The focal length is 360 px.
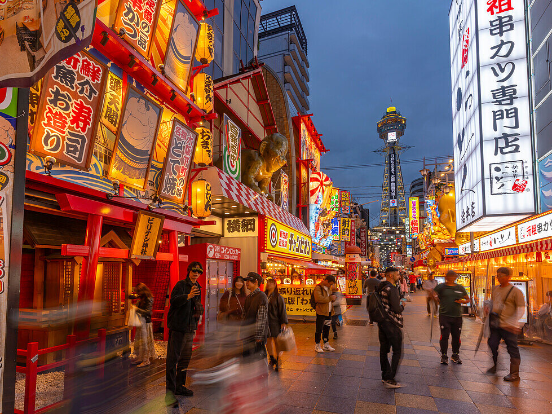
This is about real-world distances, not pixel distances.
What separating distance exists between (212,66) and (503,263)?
16072 mm

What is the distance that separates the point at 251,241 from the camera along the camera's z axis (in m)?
14.7

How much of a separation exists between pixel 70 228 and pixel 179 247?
3.12 m

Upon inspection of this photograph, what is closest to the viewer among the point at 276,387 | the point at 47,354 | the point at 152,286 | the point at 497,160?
the point at 276,387

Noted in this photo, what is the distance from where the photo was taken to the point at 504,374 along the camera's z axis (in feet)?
24.3

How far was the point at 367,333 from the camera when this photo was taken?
12.0 meters

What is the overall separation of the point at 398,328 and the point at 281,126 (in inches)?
709

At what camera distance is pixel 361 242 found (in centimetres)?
5114

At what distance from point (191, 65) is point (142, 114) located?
3.09 m

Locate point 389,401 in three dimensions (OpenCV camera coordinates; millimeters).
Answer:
(1828, 3140, 5796)

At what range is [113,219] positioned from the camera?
8972mm

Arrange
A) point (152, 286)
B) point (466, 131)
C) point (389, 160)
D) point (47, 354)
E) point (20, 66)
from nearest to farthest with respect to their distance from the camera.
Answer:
point (20, 66) → point (47, 354) → point (152, 286) → point (466, 131) → point (389, 160)

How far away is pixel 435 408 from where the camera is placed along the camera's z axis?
553 centimetres

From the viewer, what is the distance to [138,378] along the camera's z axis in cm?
666

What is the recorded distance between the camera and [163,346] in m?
9.55

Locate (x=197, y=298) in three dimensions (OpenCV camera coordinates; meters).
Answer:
(-1.30, 1.51, 5.86)

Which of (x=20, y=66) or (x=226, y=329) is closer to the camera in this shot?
(x=20, y=66)

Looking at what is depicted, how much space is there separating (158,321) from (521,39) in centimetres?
1751

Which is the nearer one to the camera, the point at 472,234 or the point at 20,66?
the point at 20,66

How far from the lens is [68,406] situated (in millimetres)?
4235

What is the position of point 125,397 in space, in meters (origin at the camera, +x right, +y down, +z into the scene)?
(-2.40, 3.04, 5.60)

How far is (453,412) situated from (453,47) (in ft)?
76.3

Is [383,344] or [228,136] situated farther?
[228,136]
